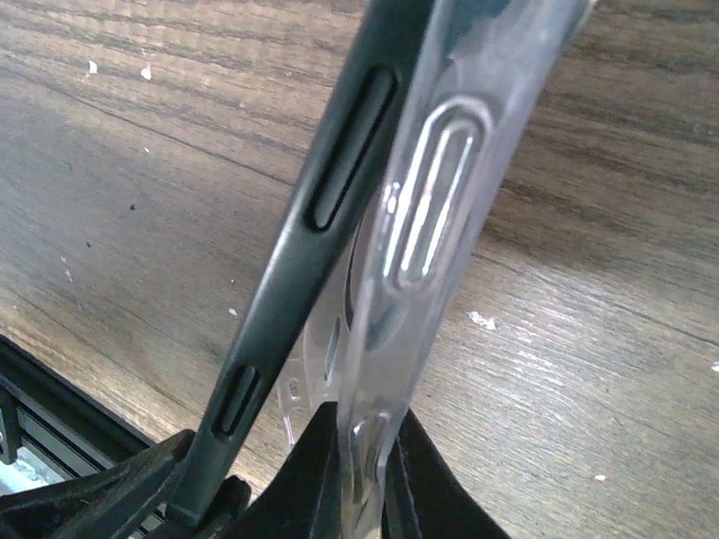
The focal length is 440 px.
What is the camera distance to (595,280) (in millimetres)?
121

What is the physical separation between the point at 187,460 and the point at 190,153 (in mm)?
124

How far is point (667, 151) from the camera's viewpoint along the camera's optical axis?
105mm

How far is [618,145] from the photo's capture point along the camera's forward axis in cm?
10.9

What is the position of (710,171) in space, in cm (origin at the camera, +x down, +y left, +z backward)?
(-2.3, -8.3, -10.2)

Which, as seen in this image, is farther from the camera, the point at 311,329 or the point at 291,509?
the point at 311,329

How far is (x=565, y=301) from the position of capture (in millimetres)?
126

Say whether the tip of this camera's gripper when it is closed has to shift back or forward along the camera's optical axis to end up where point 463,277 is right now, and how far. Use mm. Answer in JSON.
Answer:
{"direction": "forward", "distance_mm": 43}

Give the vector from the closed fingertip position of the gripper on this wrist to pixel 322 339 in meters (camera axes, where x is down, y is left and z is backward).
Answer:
(-0.012, 0.012, -0.044)

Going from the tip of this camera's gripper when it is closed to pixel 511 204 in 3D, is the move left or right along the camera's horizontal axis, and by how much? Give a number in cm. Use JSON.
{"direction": "right", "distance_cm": 4.3}

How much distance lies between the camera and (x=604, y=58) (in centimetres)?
10.5

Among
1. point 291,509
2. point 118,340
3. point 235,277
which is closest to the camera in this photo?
point 291,509

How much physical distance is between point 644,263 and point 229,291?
0.492 ft

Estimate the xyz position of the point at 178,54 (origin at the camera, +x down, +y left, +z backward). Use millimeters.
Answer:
(-81, 67, -163)

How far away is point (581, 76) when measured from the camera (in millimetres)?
108

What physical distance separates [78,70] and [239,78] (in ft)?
0.301

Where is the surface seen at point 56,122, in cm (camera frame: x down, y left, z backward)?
(-7.1, 14.5, -20.9)

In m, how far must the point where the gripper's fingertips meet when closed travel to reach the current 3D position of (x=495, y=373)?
0.065

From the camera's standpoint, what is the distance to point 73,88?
0.196 m

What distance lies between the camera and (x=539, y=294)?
5.07 inches

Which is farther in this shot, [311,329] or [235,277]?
[235,277]

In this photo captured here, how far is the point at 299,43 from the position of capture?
0.140m

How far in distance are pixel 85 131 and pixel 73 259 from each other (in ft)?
0.244

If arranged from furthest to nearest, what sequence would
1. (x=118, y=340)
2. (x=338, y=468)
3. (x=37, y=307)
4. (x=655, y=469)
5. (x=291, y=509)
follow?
(x=37, y=307)
(x=118, y=340)
(x=655, y=469)
(x=338, y=468)
(x=291, y=509)

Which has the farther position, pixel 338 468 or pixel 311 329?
pixel 311 329

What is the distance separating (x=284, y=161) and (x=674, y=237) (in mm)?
119

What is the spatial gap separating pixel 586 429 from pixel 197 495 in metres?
0.113
